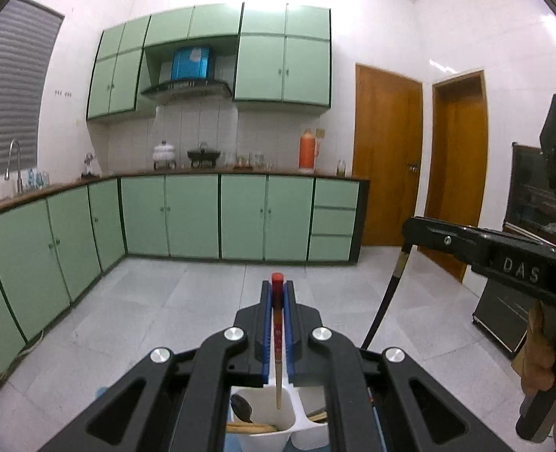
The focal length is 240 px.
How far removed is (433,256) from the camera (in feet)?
7.540

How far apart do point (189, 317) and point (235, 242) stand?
80.4 centimetres

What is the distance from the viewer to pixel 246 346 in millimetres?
75

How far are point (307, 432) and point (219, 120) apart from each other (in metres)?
2.407

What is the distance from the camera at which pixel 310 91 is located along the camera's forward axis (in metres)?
1.689

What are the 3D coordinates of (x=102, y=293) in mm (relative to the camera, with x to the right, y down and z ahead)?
(-1264, 476, 1315)

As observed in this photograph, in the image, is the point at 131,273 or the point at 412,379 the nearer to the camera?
the point at 412,379

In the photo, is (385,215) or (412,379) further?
(385,215)

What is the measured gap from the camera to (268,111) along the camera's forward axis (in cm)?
209.5

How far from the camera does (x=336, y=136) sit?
7.381 feet

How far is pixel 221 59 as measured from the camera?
1.952 meters

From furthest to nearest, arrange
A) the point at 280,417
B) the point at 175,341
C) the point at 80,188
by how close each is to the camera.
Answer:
the point at 80,188 → the point at 175,341 → the point at 280,417

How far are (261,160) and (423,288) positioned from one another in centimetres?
173.0

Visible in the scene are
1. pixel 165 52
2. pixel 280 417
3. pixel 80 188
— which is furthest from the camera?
pixel 165 52

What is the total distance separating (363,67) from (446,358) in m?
2.705

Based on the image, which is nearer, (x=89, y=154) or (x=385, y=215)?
(x=89, y=154)

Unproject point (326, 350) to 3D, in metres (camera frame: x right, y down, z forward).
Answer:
(0.016, 0.040, 0.068)

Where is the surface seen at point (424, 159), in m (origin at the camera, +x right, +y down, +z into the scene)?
(1.720, -0.794, 2.328)

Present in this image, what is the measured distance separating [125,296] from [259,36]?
227.0 centimetres

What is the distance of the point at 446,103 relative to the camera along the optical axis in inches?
75.47

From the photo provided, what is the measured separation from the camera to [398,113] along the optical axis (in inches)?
86.63

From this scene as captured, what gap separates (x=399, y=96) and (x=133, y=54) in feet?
9.213

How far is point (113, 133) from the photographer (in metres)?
2.048
